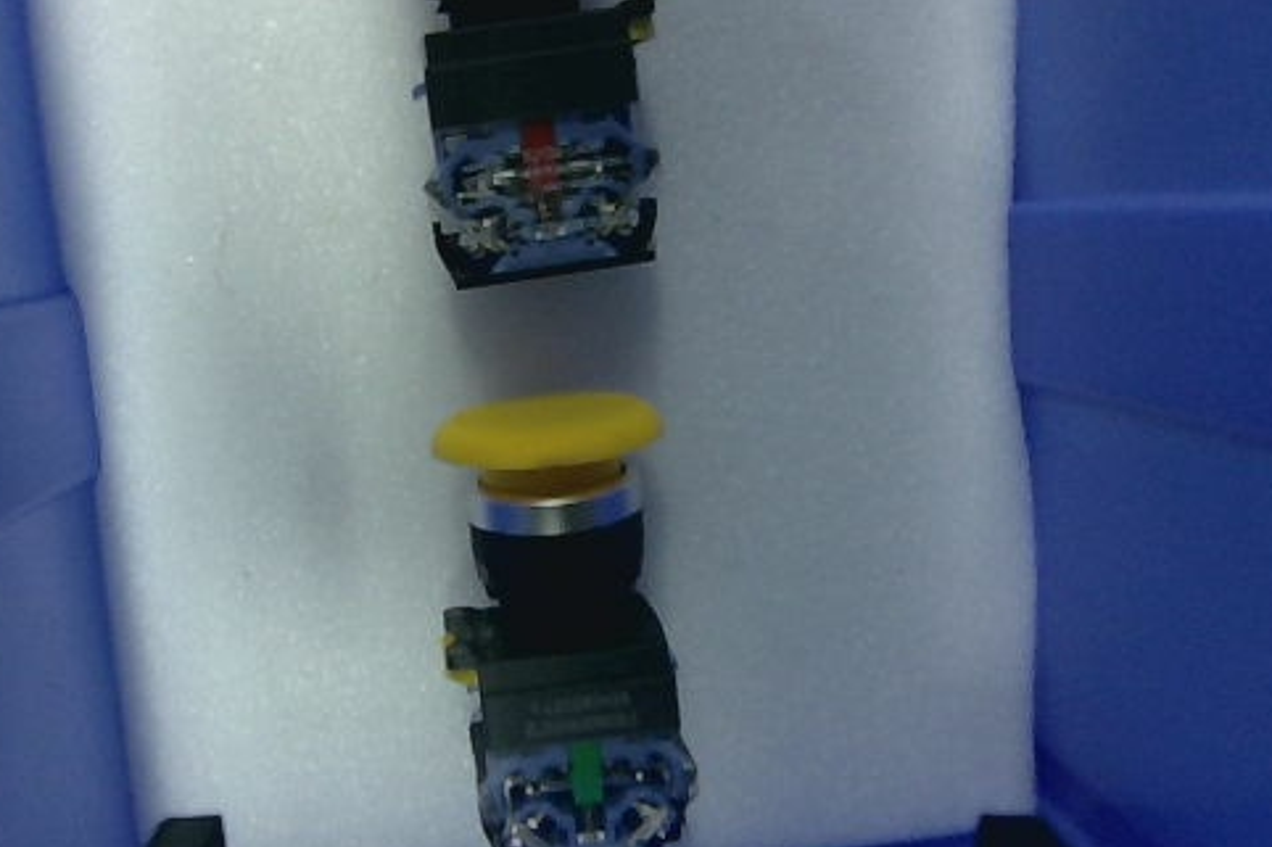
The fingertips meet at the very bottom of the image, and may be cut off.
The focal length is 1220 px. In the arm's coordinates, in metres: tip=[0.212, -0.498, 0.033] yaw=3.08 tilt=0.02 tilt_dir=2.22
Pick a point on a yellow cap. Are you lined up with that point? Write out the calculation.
Yellow cap: pixel (542, 434)
Spot straight below the gripper: (602, 790)
Error right in the image ≈ -0.008 m
Error up in the image ≈ 0.052 m
Image right, in the arm's axes = (cos(yaw), sin(yaw)) = (cos(3.08), sin(3.08)) = (-0.998, 0.062)
Image up, in the arm's axes = (-sin(yaw), cos(yaw)) = (-0.062, -0.998)
Move = error right * image right + error up * image up = -0.008 * (-0.998, 0.062) + 0.052 * (-0.062, -0.998) = (0.005, -0.052) m
New position = tip + move = (0.212, -0.498) + (0.005, -0.052) = (0.217, -0.550) m
Length of the move = sqrt(0.005^2 + (-0.052)^2) = 0.052 m
Lined up (within 0.02 m)? 0.052 >= 0.02, so no
